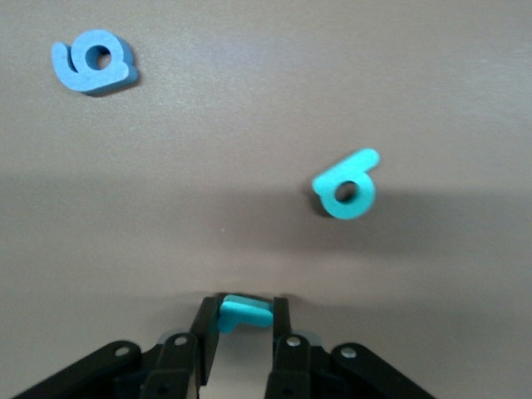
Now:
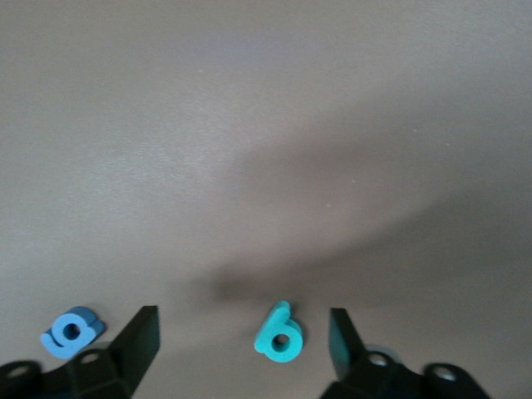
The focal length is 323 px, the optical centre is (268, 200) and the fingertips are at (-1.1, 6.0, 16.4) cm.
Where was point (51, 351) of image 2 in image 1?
[60, 73]
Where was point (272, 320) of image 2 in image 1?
[349, 162]
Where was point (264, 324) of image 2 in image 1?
[336, 165]
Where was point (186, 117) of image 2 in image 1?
out of view
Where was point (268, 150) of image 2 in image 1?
out of view
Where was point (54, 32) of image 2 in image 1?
out of view
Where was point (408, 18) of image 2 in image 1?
out of view
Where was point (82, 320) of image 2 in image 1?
[119, 48]
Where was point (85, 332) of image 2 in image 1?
[116, 67]
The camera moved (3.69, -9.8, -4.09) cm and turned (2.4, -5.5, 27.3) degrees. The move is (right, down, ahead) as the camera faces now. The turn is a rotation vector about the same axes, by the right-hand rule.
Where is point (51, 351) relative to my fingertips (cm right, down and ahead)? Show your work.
Match in image 1: (60, 73)
Lens distortion: small
Corrected for the turn = (60, 73) rotated by (-2.4, 5.5, -27.3) degrees = (73, 189)
Parallax in y = 189 - 351 = -162 px
Pixels from centre = 189 - 200 = -11 px
Depth = (focal length × move down - pixels from centre × move ahead) / parallax = (323 × (-9.8) - (-11) × (-4.09)) / (-162) = (-3165.4 - 44.99) / (-162) = -3210.39 / (-162) = 19.8 cm
Right of the camera ≈ -13.5 cm
Down from the camera ≈ 9.4 cm
Offset = (right, down, depth) - fingertips = (-13.5, 9.4, 19.8) - (-1.1, 6.0, 16.4) = (-12.4, 3.4, 3.4) cm
Is that point where the fingertips would close? no
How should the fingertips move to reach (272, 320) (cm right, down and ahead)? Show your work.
Match in image 1: (349, 162)
Lens distortion: small
Corrected for the turn = (349, 162) rotated by (-2.4, 5.5, -27.3) degrees = (357, 134)
Parallax in y = 134 - 320 = -186 px
Pixels from centre = 134 - 200 = -66 px
Depth = (focal length × move down - pixels from centre × move ahead) / parallax = (323 × (-9.8) - (-66) × (-4.09)) / (-186) = (-3165.4 - 269.94) / (-186) = -3435.34 / (-186) = 18.5 cm
Right of the camera = (x - centre x) × depth / focal length = (272 - 268) × 18.5 / 323 = 0.2 cm
Down from the camera = (y - centre y) × depth / focal length = (320 - 200) × 18.5 / 323 = 6.9 cm
Offset = (right, down, depth) - fingertips = (0.2, 6.9, 18.5) - (-1.1, 6.0, 16.4) = (1.3, 0.9, 2.1) cm
Is that point where the fingertips would close? no
